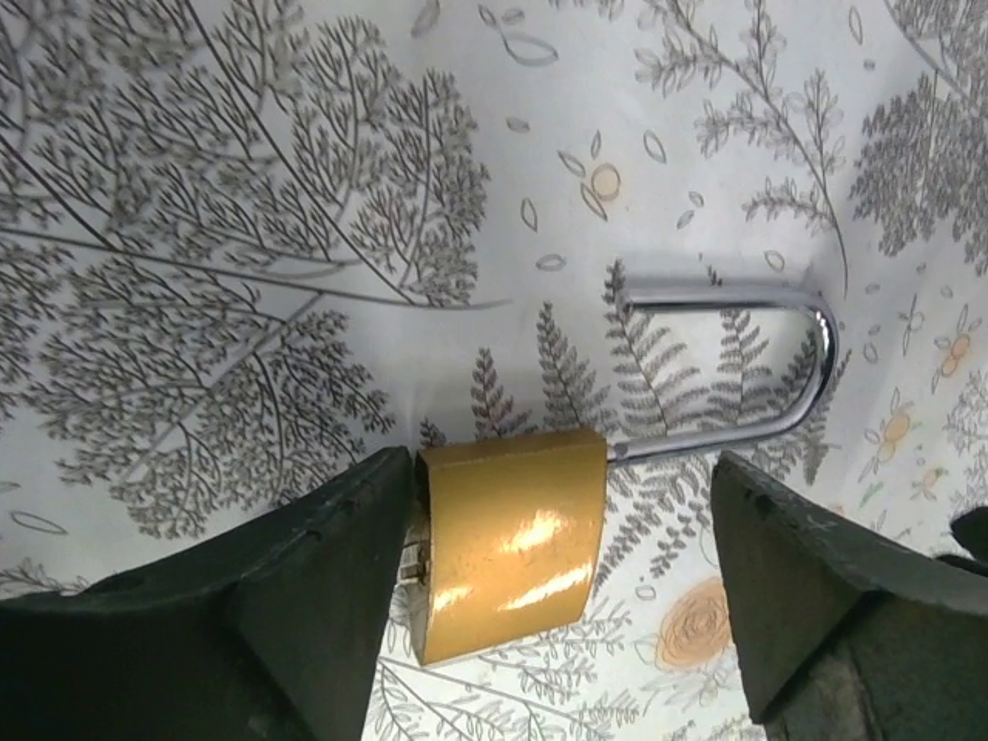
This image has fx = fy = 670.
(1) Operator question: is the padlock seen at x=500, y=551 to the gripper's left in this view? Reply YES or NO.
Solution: YES.
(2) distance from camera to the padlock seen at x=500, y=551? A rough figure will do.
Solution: 15 centimetres.
